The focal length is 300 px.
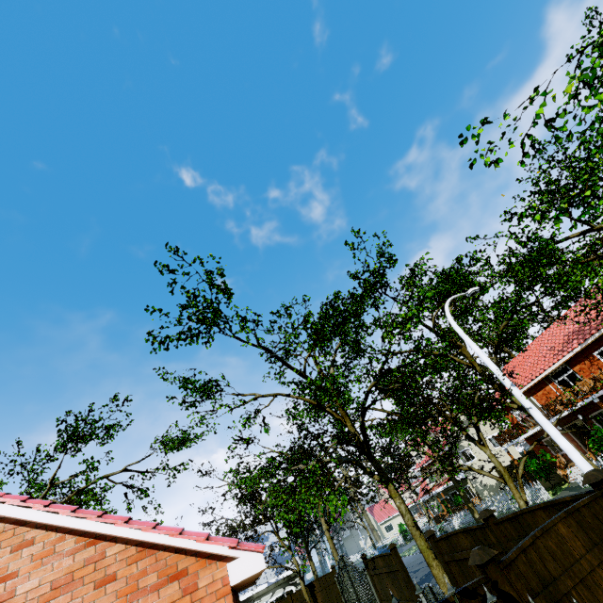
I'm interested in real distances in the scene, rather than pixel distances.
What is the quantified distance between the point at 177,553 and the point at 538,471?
1114 inches

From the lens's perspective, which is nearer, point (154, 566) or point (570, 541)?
point (570, 541)

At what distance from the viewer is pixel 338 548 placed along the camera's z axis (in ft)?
255

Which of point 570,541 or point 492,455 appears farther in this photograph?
point 492,455

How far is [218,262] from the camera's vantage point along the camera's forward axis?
11.3 metres

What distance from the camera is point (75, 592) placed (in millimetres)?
4887

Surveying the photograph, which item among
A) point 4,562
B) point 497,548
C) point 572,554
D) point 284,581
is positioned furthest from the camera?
point 284,581

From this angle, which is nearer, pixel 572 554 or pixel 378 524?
pixel 572 554

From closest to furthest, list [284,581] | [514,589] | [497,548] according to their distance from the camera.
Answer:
[514,589] → [497,548] → [284,581]

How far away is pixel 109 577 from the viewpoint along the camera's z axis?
16.6 ft

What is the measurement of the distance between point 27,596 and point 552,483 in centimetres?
3265

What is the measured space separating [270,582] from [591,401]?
1012 inches

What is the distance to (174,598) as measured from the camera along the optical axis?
196 inches

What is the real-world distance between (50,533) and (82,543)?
0.60 m

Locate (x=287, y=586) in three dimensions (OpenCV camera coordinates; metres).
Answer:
(-0.87, 18.06, 19.11)

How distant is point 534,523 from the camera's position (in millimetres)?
5777

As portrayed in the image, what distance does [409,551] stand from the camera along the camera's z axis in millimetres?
32844

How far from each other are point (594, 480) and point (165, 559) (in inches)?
280

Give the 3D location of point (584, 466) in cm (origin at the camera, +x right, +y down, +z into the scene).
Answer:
(727, 425, 775)

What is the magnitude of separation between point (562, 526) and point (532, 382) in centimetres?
2678

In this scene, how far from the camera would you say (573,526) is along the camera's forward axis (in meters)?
4.18

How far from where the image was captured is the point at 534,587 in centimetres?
366

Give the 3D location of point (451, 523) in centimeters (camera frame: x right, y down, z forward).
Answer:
(1537, 2270, 3084)
